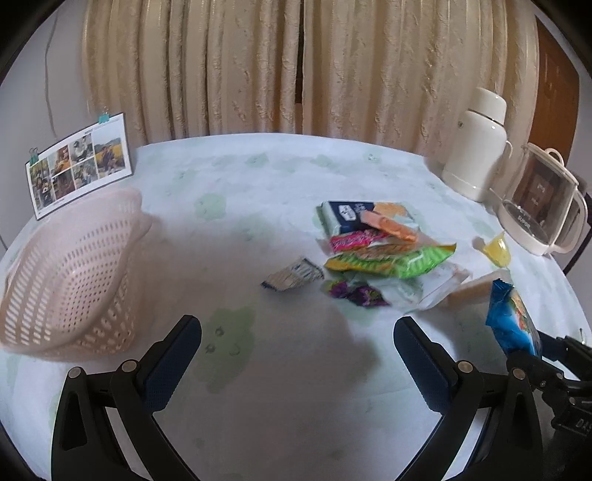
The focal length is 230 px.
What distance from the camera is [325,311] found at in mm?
174

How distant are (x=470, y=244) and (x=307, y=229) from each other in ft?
0.77

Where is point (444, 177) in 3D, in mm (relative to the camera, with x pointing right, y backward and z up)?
(331, -412, 166)

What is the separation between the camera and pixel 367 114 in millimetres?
783

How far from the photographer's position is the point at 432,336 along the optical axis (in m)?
0.16

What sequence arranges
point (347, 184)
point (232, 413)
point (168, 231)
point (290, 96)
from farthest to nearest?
1. point (290, 96)
2. point (347, 184)
3. point (168, 231)
4. point (232, 413)

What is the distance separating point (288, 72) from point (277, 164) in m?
0.54

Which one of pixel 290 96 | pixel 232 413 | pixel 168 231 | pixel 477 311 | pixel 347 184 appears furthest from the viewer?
pixel 290 96

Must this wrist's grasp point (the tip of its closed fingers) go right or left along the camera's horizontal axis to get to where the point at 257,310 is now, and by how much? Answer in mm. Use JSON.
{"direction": "left", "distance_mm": 30}

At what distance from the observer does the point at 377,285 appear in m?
0.17

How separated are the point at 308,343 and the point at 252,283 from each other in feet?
0.23

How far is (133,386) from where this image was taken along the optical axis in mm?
49

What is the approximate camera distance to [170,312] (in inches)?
6.36

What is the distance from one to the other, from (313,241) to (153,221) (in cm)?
20.3

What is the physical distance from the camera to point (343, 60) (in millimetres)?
556

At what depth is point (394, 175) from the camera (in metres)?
0.39

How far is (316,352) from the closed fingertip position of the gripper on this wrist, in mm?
43

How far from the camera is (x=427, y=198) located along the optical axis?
33.9 centimetres

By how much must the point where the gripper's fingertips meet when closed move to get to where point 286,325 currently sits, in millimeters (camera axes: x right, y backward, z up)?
(-7, -33, -20)

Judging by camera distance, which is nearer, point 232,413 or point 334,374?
point 232,413

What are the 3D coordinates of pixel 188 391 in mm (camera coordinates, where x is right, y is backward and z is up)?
(-71, -118, -93)

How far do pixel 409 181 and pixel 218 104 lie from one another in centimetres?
72.9

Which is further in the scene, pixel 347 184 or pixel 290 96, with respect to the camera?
pixel 290 96

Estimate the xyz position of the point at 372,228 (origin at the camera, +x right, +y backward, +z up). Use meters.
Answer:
(0.080, -0.231, 0.024)

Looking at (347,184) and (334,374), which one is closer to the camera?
(334,374)

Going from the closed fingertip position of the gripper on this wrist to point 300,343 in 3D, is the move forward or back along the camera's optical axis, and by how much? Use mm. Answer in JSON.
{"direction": "forward", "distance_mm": 22}

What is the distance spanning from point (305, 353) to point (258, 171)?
30.1 centimetres
